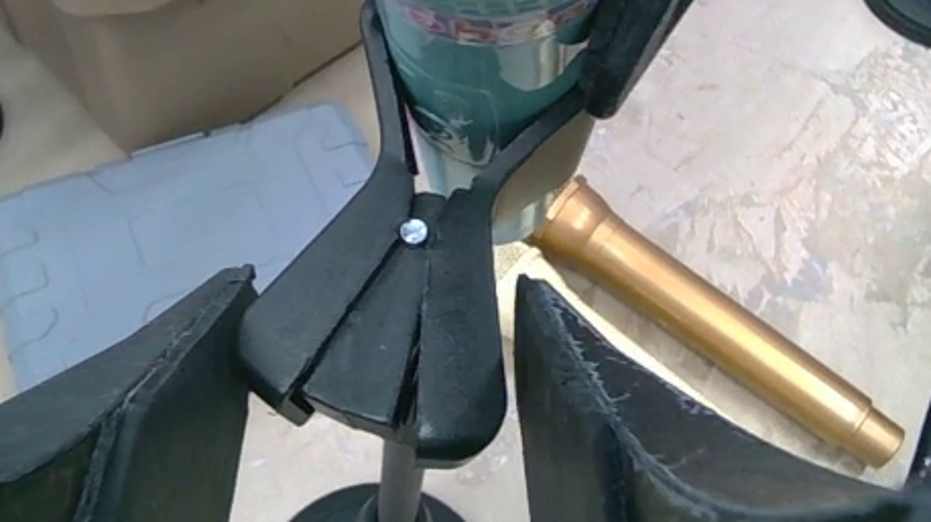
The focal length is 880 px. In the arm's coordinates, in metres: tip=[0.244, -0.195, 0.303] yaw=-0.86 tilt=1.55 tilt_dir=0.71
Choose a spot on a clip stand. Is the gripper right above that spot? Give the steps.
Clip stand: at (366, 330)
Spot straight below the gripper: (385, 296)
Gap right in the image ≈ -0.003 m
Gap up in the image ≈ -0.016 m
Image right, in the arm's axes = (cos(yaw), sin(yaw)) = (cos(-0.86), sin(-0.86)) = (0.652, -0.758)
Image up, in the arm's axes = (-sin(yaw), cos(yaw)) = (0.758, 0.652)
Move = gap right × image right + gap up × image up = -0.003 × (0.652, -0.758) + (-0.016) × (0.758, 0.652) = (-0.014, -0.008) m
Goal = tip + move = (0.244, -0.195) + (-0.014, -0.008) = (0.230, -0.203) m
Length of the move = √((-0.014)² + (-0.008)²) = 0.016 m
Lined up (within 0.02 m)? 0.016 < 0.02, so yes
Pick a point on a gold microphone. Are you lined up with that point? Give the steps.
Gold microphone: at (588, 238)
Spot straight below the gripper: (385, 296)
Gap right in the image ≈ 0.106 m
Gap up in the image ≈ 0.188 m
Image right, in the arm's axes = (cos(yaw), sin(yaw)) = (cos(-0.86), sin(-0.86)) = (0.652, -0.758)
Image up, in the arm's axes = (-sin(yaw), cos(yaw)) = (0.758, 0.652)
Move = gap right × image right + gap up × image up = 0.106 × (0.652, -0.758) + 0.188 × (0.758, 0.652) = (0.212, 0.042) m
Goal = tip + move = (0.244, -0.195) + (0.212, 0.042) = (0.456, -0.153) m
Length of the move = √(0.212² + 0.042²) = 0.216 m
Lined up (within 0.02 m)? 0.216 ≥ 0.02, so no
